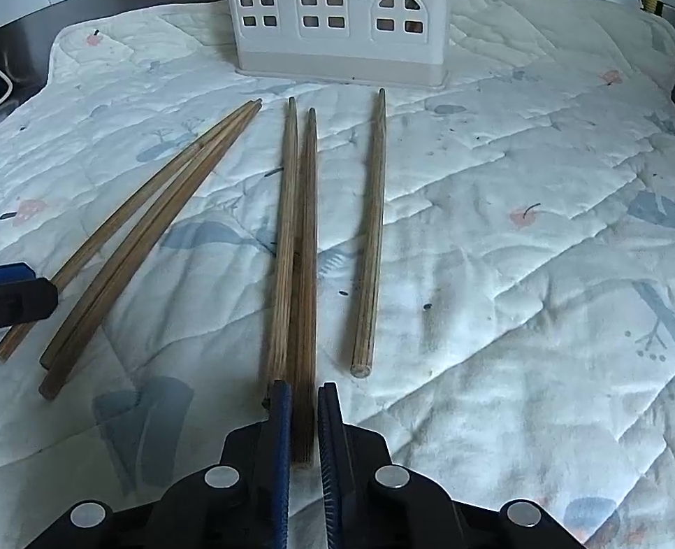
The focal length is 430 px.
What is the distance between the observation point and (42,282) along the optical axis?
150mm

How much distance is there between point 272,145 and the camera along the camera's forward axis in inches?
9.92

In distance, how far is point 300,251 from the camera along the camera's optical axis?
17.8 centimetres

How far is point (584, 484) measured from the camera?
0.10 metres

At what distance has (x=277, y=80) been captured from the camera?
34.3cm

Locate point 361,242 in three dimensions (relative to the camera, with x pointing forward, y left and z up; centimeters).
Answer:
(18.5, -1.0, 1.4)

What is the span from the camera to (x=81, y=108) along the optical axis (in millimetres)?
350

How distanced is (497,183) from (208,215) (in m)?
0.15

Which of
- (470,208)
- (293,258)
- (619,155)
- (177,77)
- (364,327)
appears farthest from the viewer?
(177,77)

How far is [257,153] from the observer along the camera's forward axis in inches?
9.66

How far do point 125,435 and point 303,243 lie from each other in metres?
0.10

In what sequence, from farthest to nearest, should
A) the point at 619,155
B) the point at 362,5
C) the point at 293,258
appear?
the point at 362,5 > the point at 619,155 > the point at 293,258

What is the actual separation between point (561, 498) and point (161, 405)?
0.13 m

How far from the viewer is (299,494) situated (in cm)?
11.0

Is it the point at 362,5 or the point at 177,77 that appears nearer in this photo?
the point at 362,5

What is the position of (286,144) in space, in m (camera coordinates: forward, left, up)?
(0.249, 0.030, 0.078)

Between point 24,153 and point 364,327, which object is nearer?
point 364,327

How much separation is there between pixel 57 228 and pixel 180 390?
142 millimetres

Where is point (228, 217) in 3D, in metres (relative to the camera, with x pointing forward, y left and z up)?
(0.202, 0.052, 0.028)

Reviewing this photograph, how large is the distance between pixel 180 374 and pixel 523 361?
0.12m

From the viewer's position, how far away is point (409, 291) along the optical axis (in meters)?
0.16

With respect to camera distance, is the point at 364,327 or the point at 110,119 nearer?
the point at 364,327

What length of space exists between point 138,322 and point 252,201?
85 millimetres
